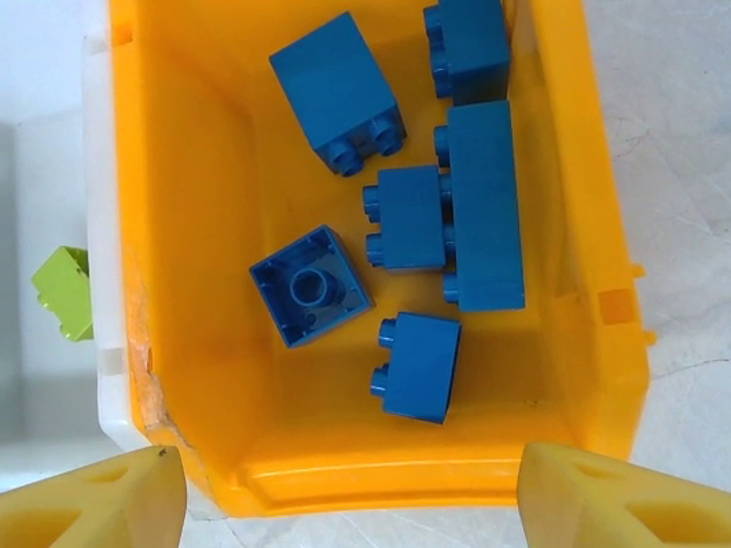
What distance is the orange bin at 183,213 from the camera at? Answer in a sentence. -> From where the picture was taken, the orange bin at 183,213 is about 15.5 centimeters away.
Does the spot at 363,312 fall at a range of less than 40 centimeters from the camera? Write 1 for yes and 0 for no. -> 1
What's the distance from my viewpoint to the spot at 30,175? Tell me briefly. -> The spot at 30,175 is at a depth of 23.8 centimeters.
Which of the spot at 308,219 and the spot at 499,28 is the camera farther from? Answer in a sentence. -> Of the spot at 308,219 and the spot at 499,28, the more remote from the camera is the spot at 308,219.
What's the distance from my viewpoint to the spot at 363,269? Answer in a sentence. -> From where the picture was taken, the spot at 363,269 is about 20.3 centimeters away.
camera to the spot at 603,393 distance pls
Answer in a sentence. -> Looking through the camera, the spot at 603,393 is about 11.8 centimeters away.
